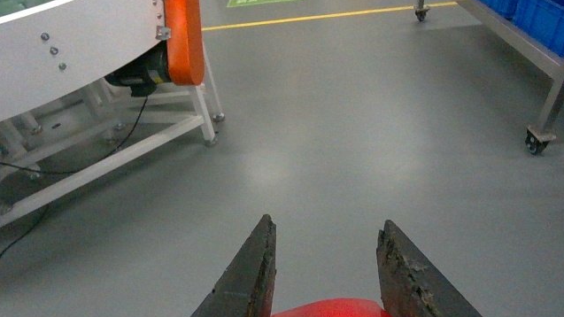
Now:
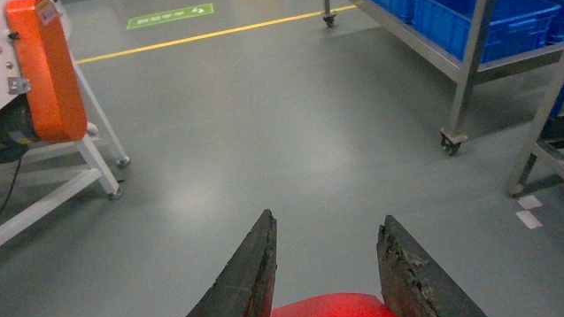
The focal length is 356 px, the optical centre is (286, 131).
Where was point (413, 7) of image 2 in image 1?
[516, 2]
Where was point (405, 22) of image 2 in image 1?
[505, 17]
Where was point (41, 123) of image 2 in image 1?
[173, 66]
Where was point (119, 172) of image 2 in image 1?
[215, 125]
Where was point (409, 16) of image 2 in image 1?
[510, 11]
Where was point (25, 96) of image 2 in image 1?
[165, 42]
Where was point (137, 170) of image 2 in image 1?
[230, 125]
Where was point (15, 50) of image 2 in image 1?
[164, 5]
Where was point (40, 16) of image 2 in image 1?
out of view
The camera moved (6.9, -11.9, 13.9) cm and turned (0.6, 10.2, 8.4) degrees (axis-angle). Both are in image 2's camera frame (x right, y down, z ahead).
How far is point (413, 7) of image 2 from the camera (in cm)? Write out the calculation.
In image 1: (516, 2)
Lens distortion: small
Corrected for the turn = (516, 2) rotated by (-0.6, -10.2, -8.4) degrees = (416, -8)
Shift in y = -8 − 7 = -15 px
Pixels from centre = -8 − 131 = -139 px
Depth = (focal length × move down − pixels from centre × move ahead) / shift = (356 × (-11.9) − (-139) × 13.9) / (-15) = (-4236.4 − (-1932.1)) / (-15) = -2304.3 / (-15) = 153.6 cm
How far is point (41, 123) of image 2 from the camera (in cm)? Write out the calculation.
In image 1: (173, 66)
Lens distortion: small
Corrected for the turn = (173, 66) rotated by (-0.6, -10.2, -8.4) degrees = (90, 88)
Shift in x = 90 − 41 = 49 px
Pixels from centre = 90 − 286 = -196 px
Depth = (focal length × move right − pixels from centre × move ahead) / shift = (356 × 6.9 − (-196) × 13.9) / 49 = (2456.4 − (-2724.4)) / 49 = 5180.8 / 49 = 105.7 cm
